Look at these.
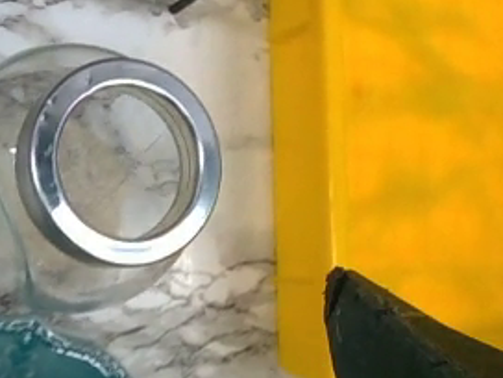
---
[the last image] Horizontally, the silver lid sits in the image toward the left.
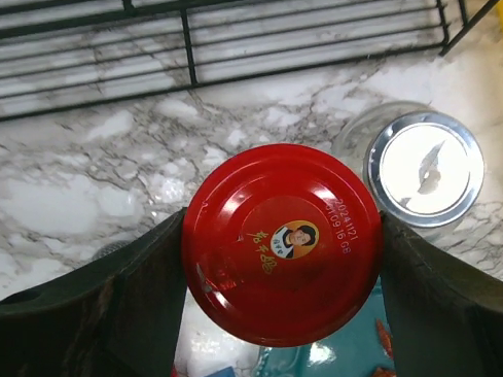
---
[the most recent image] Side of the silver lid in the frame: right.
